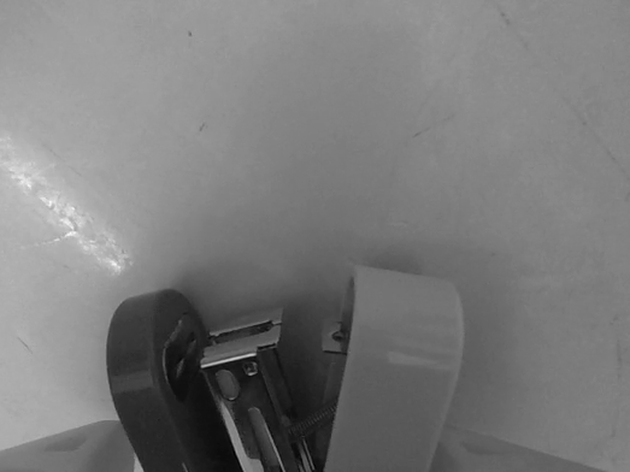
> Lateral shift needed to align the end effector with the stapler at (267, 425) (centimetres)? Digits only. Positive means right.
-0.1
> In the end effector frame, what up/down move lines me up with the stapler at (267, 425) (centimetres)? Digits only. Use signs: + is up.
+1.9
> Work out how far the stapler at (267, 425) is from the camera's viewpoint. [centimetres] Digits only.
7.3
